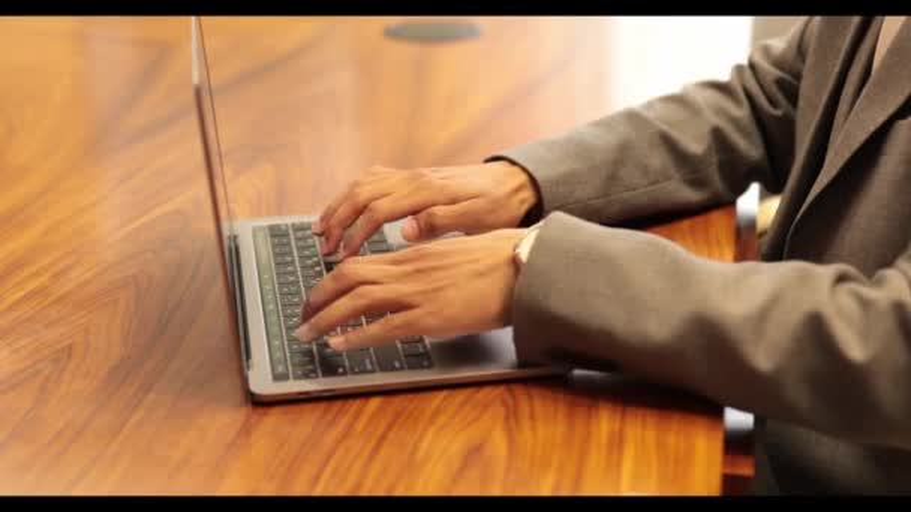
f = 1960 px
From where this photo was taken, how far away is point (x=472, y=220) in centimetres?
=> roughly 181 cm
Camera distance of the laptop located at (x=286, y=283) in centimetres?
=> roughly 173 cm
What's the camera depth reading for point (x=868, y=27) in centimetres?
=> roughly 178 cm
